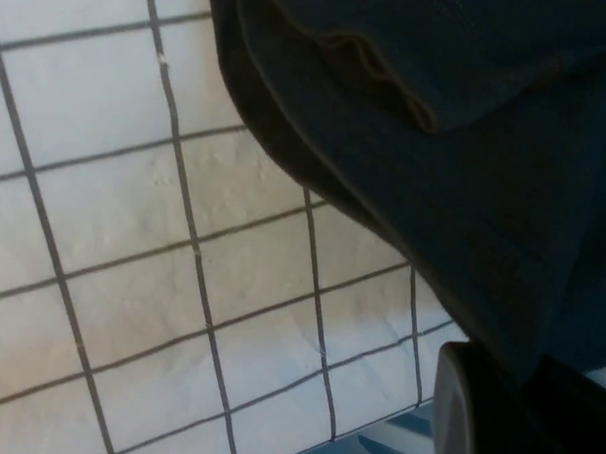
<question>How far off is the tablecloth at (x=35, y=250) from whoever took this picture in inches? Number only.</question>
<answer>7.8</answer>
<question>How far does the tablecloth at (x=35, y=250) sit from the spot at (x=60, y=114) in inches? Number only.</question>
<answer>1.8</answer>
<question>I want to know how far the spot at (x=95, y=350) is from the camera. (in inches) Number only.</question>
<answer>8.7</answer>
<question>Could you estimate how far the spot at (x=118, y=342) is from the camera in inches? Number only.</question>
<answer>8.8</answer>
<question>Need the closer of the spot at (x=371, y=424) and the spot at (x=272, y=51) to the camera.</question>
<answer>spot at (x=272, y=51)</answer>
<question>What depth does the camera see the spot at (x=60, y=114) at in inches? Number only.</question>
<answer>7.5</answer>
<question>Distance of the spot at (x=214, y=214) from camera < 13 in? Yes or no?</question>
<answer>Yes.</answer>
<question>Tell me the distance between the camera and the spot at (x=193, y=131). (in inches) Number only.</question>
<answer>8.3</answer>
